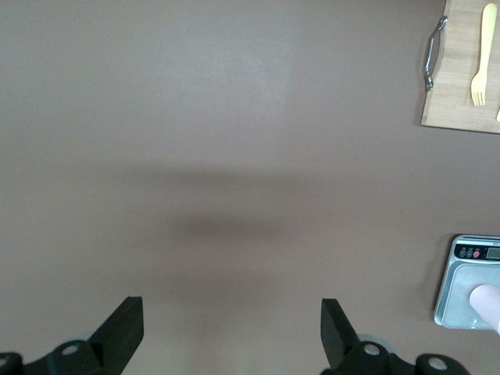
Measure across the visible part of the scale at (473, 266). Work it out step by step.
Actual size ~ 19.9 cm
Opposite edges: (462, 328), (477, 235)
Size in pixels = sqrt((477 - 462)**2 + (328 - 235)**2) = 94 px
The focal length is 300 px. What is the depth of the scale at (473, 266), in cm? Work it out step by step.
Depth = focal length * actual size / size in pixels = 300 * 19.9 / 94 = 63.5 cm
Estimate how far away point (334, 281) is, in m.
0.610
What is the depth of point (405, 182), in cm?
56.9
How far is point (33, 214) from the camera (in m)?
0.533
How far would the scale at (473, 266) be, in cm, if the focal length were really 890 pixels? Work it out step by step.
Depth = focal length * actual size / size in pixels = 890 * 19.9 / 94 = 188.4 cm
